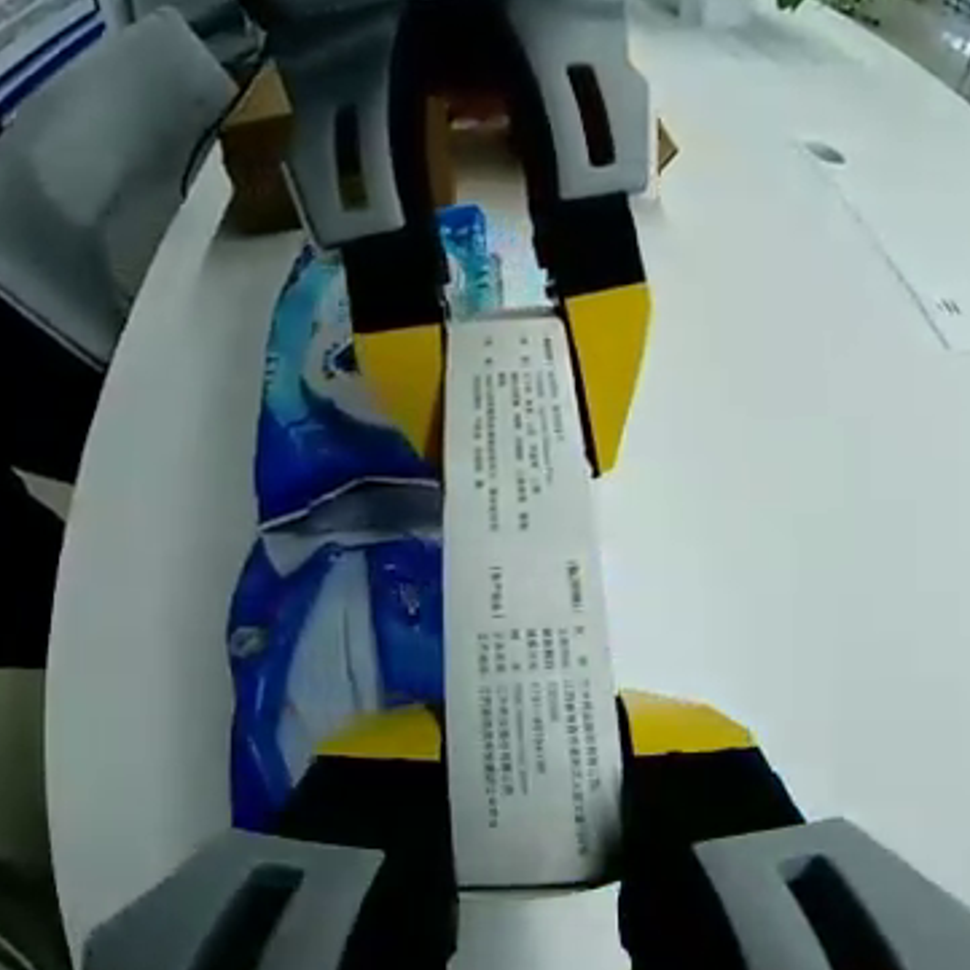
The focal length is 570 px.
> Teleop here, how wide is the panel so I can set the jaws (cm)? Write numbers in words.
three centimetres
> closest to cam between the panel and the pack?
the panel
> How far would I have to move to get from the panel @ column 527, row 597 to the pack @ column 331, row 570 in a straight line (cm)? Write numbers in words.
eleven centimetres
